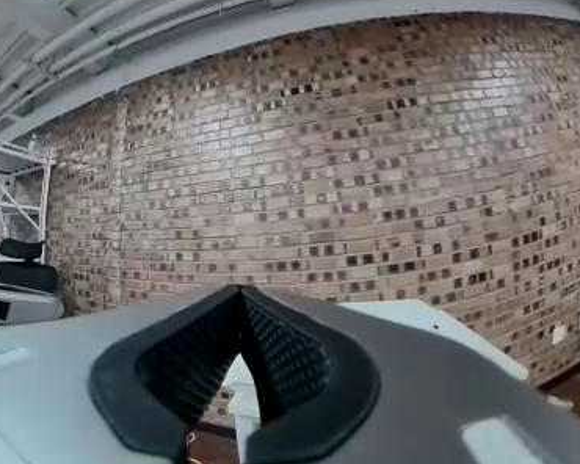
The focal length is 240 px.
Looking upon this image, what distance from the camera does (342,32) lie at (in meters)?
1.071

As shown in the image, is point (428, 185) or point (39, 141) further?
point (39, 141)

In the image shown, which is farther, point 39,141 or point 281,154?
point 39,141

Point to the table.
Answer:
(447, 326)

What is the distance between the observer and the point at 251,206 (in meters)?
1.172

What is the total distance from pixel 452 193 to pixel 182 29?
198.7cm

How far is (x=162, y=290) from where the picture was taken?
4.088 feet

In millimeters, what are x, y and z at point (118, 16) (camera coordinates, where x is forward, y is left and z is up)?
(963, 1213, 1514)

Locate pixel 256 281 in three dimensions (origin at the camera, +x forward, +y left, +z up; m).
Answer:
(1.181, 0.160, -0.245)

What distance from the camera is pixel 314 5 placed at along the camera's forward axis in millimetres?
1073

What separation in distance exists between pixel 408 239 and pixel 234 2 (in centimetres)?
155.5

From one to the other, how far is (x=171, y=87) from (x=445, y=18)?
6.008 ft

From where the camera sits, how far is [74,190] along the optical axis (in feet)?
4.376

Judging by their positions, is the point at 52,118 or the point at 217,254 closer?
the point at 217,254

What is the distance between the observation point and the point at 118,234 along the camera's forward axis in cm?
127.8

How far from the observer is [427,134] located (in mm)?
1055

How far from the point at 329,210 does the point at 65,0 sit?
7.825 ft

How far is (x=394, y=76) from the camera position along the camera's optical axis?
105.6 cm
